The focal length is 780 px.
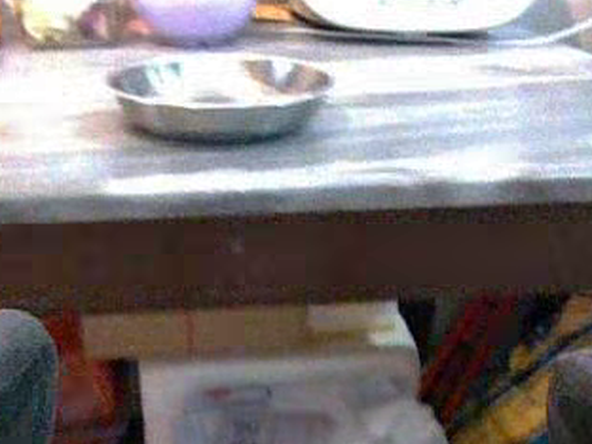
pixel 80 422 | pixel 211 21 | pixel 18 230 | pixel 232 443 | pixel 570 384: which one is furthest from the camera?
pixel 80 422

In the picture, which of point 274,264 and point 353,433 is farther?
point 353,433

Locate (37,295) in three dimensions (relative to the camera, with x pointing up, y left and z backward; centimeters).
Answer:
(-4.5, 15.9, -46.6)

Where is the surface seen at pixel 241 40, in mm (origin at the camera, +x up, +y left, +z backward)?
(186, 57, -829)

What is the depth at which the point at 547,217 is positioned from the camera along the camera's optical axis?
0.51 meters

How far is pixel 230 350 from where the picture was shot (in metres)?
1.02

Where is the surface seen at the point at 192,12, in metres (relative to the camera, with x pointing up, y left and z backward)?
(0.201, 0.100, -0.772)

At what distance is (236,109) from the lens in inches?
18.68

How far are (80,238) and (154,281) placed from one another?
0.05 m

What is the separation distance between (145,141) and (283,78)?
0.418ft

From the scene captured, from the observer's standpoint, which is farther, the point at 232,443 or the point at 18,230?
the point at 232,443

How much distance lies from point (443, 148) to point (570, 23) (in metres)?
0.80

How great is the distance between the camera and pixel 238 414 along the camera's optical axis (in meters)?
0.95

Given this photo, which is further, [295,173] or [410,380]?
[410,380]

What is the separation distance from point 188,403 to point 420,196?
62.1 centimetres

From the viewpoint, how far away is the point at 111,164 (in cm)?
46.0

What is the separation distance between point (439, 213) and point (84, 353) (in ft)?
2.12

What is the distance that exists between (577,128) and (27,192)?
36.7cm

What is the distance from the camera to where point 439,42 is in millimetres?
833

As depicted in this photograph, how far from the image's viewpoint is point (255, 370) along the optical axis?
100.5 centimetres

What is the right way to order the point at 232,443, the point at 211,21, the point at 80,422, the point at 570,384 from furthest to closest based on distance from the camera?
the point at 80,422, the point at 232,443, the point at 211,21, the point at 570,384

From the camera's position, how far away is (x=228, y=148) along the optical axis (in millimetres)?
489

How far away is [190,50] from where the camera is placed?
31.33 inches
